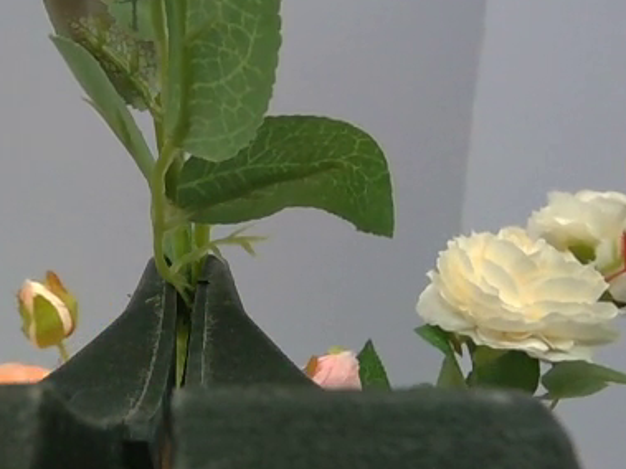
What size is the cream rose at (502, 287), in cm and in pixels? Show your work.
True span ≈ 7.2 cm
Endpoints: (439, 261), (617, 334)
Span in the image = √((617 − 439)² + (334 − 261)²) = 192 px
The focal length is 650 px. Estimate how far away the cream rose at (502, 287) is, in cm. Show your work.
Depth = focal length × true span ÷ span in the image = 650 × 7.2 ÷ 192 = 24.4 cm
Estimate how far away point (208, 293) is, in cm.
11.9
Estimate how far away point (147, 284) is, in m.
0.126
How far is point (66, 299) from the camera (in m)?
0.288
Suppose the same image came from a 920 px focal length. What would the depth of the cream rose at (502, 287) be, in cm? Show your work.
Depth = focal length × true span ÷ span in the image = 920 × 7.2 ÷ 192 = 34.5 cm
